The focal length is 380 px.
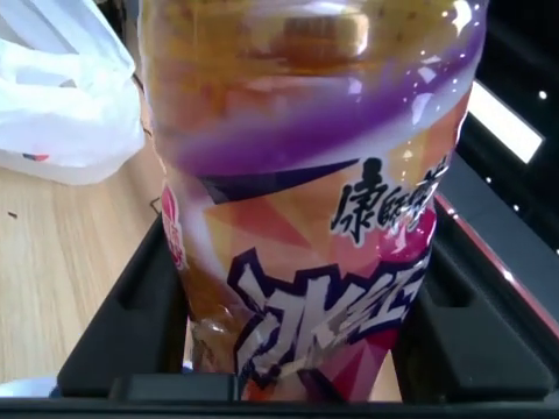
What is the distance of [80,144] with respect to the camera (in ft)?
0.884

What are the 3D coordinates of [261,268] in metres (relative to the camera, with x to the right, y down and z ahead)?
(-0.004, 0.011, 0.070)

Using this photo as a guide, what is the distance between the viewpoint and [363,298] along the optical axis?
0.251ft

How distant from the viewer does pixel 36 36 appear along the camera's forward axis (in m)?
0.386

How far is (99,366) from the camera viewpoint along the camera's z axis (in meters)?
0.065

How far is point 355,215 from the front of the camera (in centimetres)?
6.7

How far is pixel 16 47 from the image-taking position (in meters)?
0.301

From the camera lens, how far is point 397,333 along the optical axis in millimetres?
89

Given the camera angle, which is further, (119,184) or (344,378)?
(119,184)

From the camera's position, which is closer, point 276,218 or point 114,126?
point 276,218

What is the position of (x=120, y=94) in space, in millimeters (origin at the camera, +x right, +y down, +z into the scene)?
(-147, -106, 338)

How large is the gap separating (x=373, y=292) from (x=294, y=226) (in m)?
0.023

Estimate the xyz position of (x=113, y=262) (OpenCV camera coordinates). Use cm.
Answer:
(-14.9, 4.7, 32.9)

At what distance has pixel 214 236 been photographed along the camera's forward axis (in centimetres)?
7.0

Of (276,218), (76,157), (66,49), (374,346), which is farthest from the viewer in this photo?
(66,49)

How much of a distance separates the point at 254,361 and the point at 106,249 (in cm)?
28.7

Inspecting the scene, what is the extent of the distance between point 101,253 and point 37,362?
0.133m

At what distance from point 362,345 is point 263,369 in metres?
0.022

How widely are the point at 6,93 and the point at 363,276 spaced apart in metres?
0.274

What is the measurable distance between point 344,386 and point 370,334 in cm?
1.6

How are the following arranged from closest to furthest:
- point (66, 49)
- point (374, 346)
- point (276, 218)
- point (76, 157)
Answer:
point (276, 218) → point (374, 346) → point (76, 157) → point (66, 49)

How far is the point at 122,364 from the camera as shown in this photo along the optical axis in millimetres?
65

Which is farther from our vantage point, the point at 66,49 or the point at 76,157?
the point at 66,49
